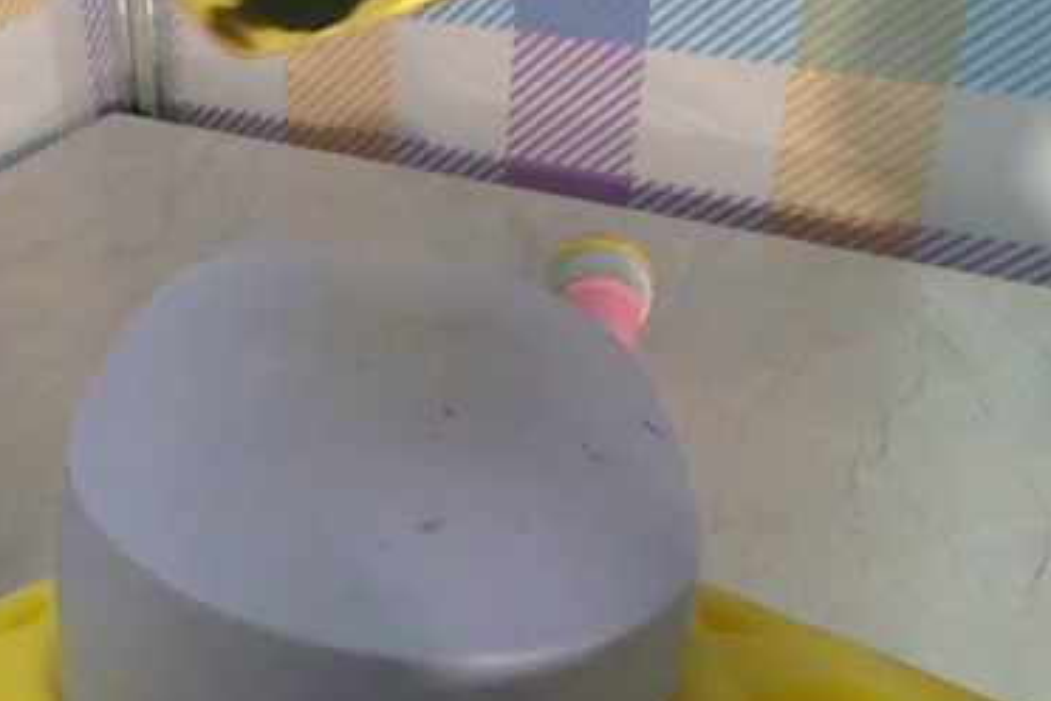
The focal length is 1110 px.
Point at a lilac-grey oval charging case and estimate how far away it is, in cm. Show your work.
Location: (379, 529)
Edges: (57, 572), (699, 572)
Size in pixels = 699 - 57 = 642 px
Actual size ~ 3.5 cm
Distance from the camera = focal length * actual size / size in pixels = 1110 * 3.5 / 642 = 6.1 cm
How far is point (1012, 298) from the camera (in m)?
0.56
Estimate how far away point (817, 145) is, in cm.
67.9
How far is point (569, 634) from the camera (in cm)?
5.4
